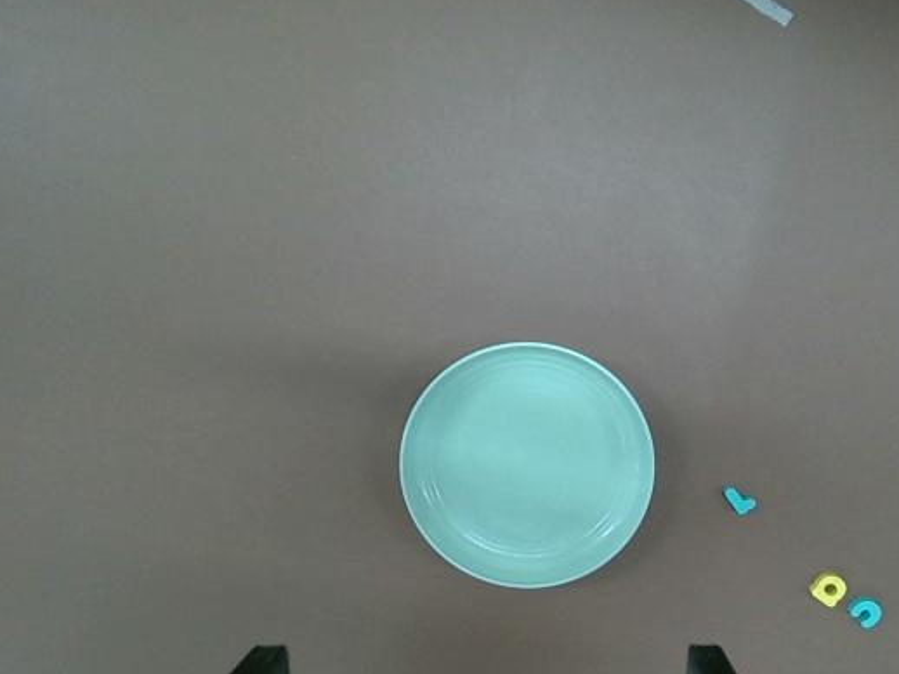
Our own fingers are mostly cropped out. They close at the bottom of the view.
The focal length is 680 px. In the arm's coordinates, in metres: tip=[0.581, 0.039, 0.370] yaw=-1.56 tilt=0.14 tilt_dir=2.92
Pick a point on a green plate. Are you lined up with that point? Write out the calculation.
Green plate: pixel (530, 464)
Spot straight below the gripper: (534, 377)
Gap right in the picture: about -0.005 m
Gap up in the picture: about -0.071 m
Picture right, in the arm's axes = (cos(yaw), sin(yaw)) = (cos(-1.56), sin(-1.56)) = (0.011, -1.000)
Picture up, in the arm's axes = (-sin(yaw), cos(yaw)) = (1.000, 0.011)
Move = gap right * picture right + gap up * picture up = -0.005 * (0.011, -1.000) + (-0.071) * (1.000, 0.011) = (-0.071, 0.004) m
Goal = tip + move = (0.581, 0.039) + (-0.071, 0.004) = (0.510, 0.043) m
Distance to move = sqrt((-0.071)^2 + 0.004^2) = 0.071 m
Lined up (within 0.02 m)? 0.071 >= 0.02, so no
